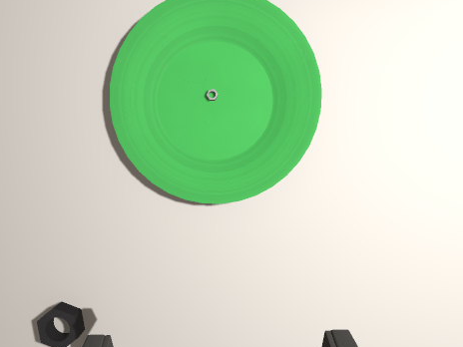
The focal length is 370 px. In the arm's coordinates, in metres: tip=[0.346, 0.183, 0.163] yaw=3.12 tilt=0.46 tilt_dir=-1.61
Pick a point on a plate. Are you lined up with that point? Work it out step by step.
Plate: pixel (245, 106)
Going straight down, the gripper lands at: (211, 232)
Offset right in the picture ≈ 0.037 m
Offset up in the picture ≈ 0.124 m
Picture right, in the arm's axes = (cos(yaw), sin(yaw)) = (cos(3.12), sin(3.12)) = (-1.000, 0.022)
Picture up, in the arm's axes = (-sin(yaw), cos(yaw)) = (-0.022, -1.000)
Move = offset right × picture right + offset up × picture up = 0.037 × (-1.000, 0.022) + 0.124 × (-0.022, -1.000) = (-0.040, -0.123) m
New position = tip + move = (0.346, 0.183) + (-0.040, -0.123) = (0.306, 0.060) m
Length of the move = √((-0.040)² + (-0.123)²) = 0.129 m
Lined up (within 0.02 m)? 0.129 ≥ 0.02, so no
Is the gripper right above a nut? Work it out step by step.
Nut: pixel (213, 91)
Going straight down, the gripper lands at: (211, 232)
Offset right in the picture ≈ 0.005 m
Offset up in the picture ≈ 0.138 m
Picture right, in the arm's axes = (cos(yaw), sin(yaw)) = (cos(3.12), sin(3.12)) = (-1.000, 0.022)
Picture up, in the arm's axes = (-sin(yaw), cos(yaw)) = (-0.022, -1.000)
Move = offset right × picture right + offset up × picture up = 0.005 × (-1.000, 0.022) + 0.138 × (-0.022, -1.000) = (-0.008, -0.138) m
New position = tip + move = (0.346, 0.183) + (-0.008, -0.138) = (0.338, 0.045) m
Length of the move = √((-0.008)² + (-0.138)²) = 0.138 m
Lined up (within 0.02 m)? 0.138 ≥ 0.02, so no
